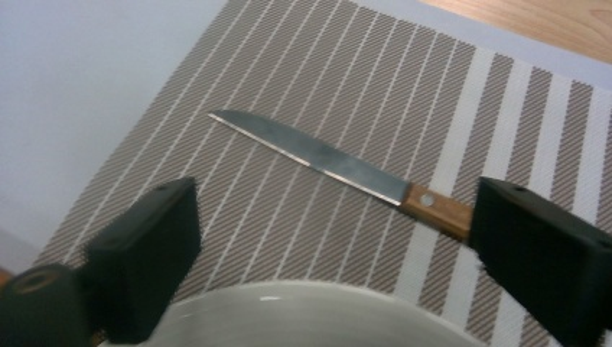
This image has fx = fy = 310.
[INFO] camera depth of the white plate at (303, 315): 104 millimeters
[INFO] camera depth of the wooden handle at (440, 211): 142 millimeters
[INFO] camera depth of the knife at (339, 169): 158 millimeters
[INFO] camera depth of the spot at pixel (526, 64): 185 millimeters
[INFO] camera depth of the spot at pixel (459, 279): 142 millimeters
